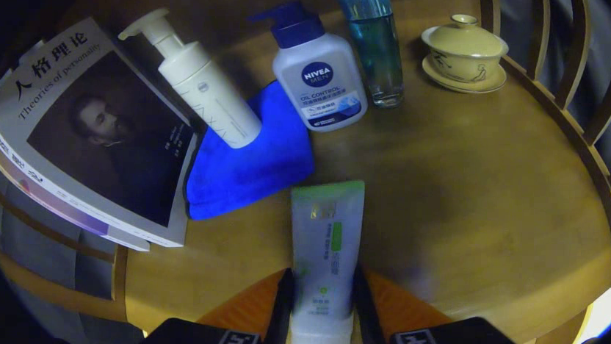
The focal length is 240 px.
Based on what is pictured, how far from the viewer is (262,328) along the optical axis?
7.6cm

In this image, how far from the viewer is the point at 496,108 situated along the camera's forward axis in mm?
166

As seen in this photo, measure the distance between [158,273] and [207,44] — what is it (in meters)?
0.29

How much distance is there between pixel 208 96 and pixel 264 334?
191 mm

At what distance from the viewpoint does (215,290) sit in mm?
175

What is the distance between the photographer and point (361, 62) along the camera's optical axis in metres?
0.17

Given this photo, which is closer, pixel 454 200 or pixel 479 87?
pixel 454 200

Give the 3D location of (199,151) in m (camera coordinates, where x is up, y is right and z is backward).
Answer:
(0.025, -0.116, -0.243)

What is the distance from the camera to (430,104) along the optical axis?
197mm

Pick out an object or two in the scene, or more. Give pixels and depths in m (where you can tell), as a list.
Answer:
- countertop (476, 197): 0.138 m
- tube (324, 248)
- blue cloth (253, 161): 0.205 m

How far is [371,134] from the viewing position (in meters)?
0.20

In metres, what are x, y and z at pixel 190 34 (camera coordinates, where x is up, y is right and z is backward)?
(0.175, -0.133, -0.204)

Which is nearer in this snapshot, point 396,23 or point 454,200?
point 454,200

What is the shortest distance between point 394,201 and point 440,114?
10.5 centimetres

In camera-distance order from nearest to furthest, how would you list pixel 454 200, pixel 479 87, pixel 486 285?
pixel 486 285 < pixel 454 200 < pixel 479 87

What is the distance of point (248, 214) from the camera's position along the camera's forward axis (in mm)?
204

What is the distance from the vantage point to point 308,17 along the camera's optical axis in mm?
128

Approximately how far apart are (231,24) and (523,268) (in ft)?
1.16
